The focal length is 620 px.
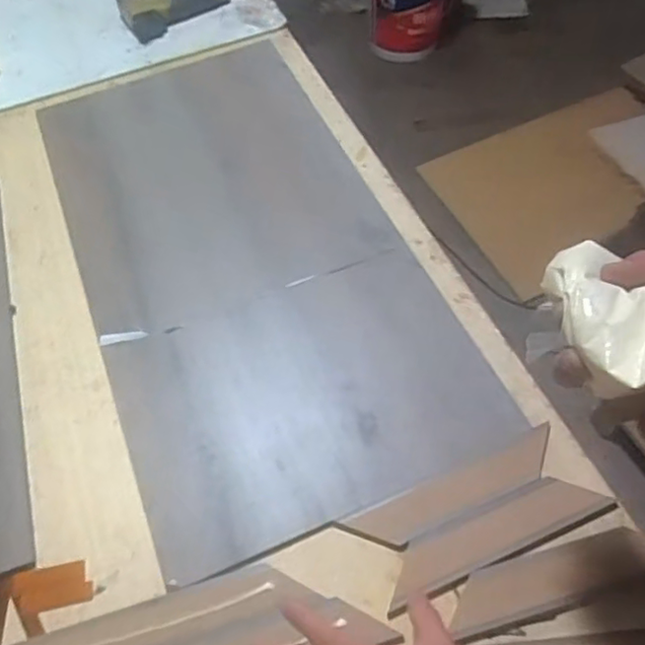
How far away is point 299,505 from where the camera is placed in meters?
0.57

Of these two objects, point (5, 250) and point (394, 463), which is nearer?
point (394, 463)

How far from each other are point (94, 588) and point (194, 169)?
1.695ft

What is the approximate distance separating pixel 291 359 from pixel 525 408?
0.798 feet

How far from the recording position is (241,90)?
0.92m

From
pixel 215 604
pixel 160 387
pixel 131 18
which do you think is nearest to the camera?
pixel 215 604

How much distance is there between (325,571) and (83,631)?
0.21m

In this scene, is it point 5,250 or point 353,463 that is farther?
point 5,250

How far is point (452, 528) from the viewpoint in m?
0.56

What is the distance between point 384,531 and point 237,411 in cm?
18.6

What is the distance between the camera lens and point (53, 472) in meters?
0.61

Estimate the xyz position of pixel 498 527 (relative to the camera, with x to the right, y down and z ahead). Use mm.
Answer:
(157, 183, 554)

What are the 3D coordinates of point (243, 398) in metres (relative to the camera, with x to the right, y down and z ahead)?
(-0.081, 0.078, 0.635)

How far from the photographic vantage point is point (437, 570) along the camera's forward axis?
0.54 metres

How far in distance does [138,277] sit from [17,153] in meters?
0.32

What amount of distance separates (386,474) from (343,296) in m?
0.22

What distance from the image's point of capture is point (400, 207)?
779 mm

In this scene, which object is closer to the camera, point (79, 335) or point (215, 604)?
point (215, 604)

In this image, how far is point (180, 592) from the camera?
1.760 feet

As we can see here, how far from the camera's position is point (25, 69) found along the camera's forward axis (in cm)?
99.7

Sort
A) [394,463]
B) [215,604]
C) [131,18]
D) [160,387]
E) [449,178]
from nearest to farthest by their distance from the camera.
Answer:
[215,604] < [394,463] < [160,387] < [131,18] < [449,178]

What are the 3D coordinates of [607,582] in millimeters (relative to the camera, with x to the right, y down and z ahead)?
(241, 220, 525)

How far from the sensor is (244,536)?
1.831 feet
